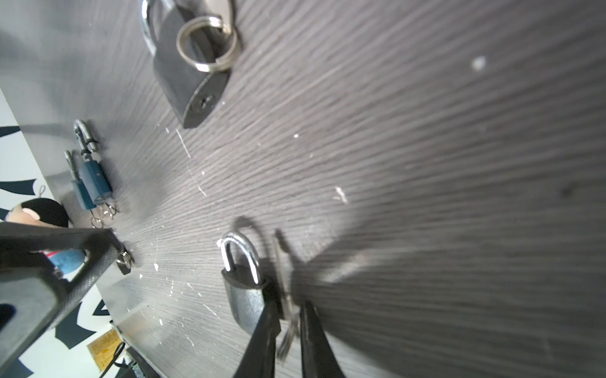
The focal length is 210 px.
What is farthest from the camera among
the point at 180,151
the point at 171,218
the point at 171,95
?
the point at 171,218

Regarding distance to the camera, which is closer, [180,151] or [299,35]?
[299,35]

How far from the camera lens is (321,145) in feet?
0.225

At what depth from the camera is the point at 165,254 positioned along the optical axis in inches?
7.24

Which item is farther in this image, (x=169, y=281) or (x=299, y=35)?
(x=169, y=281)

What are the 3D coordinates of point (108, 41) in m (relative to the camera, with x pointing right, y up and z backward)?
(-0.112, 0.088, -0.132)

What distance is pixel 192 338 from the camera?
209 millimetres

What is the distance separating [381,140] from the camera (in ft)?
0.190

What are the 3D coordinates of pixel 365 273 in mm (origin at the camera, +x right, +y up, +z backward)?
(26, -27, -73)

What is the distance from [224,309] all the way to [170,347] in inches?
8.10

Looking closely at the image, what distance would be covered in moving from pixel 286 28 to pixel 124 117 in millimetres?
144

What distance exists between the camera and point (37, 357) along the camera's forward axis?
0.548 metres

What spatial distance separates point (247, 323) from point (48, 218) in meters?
0.642

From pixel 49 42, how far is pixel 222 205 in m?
0.255

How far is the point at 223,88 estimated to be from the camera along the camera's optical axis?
8.5 centimetres

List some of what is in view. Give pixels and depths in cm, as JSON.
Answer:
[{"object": "thin silver key", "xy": [289, 304], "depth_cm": 10.3}, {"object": "dark padlock", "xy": [245, 302], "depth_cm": 10.2}]

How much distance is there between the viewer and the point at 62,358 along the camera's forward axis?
1.899 feet

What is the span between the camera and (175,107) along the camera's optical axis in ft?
0.294
